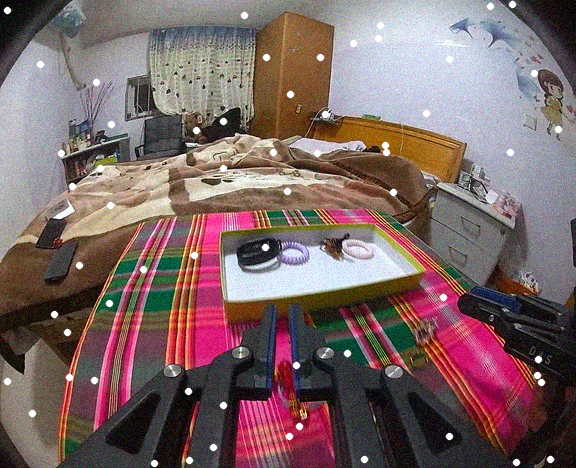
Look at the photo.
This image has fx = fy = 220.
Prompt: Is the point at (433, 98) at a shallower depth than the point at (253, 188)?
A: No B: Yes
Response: A

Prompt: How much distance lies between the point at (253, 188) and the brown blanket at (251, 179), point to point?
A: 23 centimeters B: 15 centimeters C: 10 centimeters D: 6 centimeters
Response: C

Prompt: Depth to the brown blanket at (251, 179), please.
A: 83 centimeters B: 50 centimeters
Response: A

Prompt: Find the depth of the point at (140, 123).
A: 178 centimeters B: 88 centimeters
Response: A

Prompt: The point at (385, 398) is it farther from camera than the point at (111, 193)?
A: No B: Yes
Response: A

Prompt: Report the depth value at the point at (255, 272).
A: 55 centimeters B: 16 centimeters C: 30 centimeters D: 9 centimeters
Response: C

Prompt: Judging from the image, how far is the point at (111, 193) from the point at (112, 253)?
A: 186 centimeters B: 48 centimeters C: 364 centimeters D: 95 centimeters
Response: B

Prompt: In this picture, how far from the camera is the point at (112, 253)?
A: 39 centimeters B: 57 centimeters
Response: A

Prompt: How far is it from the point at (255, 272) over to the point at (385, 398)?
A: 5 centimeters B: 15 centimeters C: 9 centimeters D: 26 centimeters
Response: D

